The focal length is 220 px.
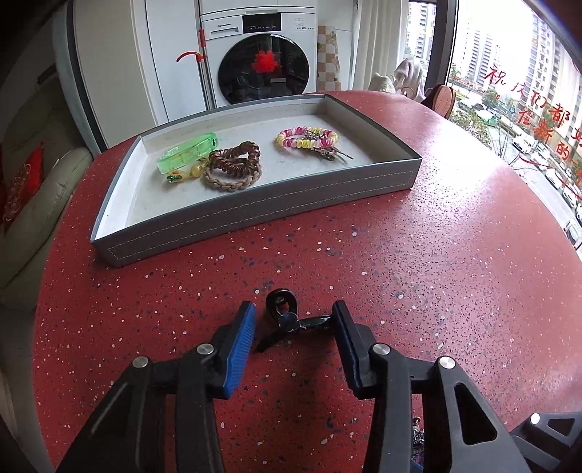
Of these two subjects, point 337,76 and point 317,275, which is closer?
point 317,275

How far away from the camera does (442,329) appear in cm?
11.8

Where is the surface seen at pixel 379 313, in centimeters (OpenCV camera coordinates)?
(5.3, 4.0, 12.7)

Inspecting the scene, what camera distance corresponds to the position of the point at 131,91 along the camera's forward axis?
0.54 m

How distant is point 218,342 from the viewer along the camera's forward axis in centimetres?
8.7

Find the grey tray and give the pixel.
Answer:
(254,214)

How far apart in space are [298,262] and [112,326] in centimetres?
15.0

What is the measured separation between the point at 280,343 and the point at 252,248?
0.07 meters

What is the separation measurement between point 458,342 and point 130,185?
0.34 metres

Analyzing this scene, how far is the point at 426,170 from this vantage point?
22.3cm

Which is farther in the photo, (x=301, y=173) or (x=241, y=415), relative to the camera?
(x=301, y=173)

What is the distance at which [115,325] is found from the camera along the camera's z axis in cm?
12.0

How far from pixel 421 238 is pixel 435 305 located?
0.06 m

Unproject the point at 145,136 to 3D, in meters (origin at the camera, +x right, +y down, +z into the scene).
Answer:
(-0.212, -0.160, 0.240)

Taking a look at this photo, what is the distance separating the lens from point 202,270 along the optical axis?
148 millimetres

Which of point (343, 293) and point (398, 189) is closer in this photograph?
point (343, 293)

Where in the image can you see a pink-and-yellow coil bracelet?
(307, 136)

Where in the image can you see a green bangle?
(187, 152)

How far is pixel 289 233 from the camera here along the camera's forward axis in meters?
0.17

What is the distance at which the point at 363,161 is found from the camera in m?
0.22
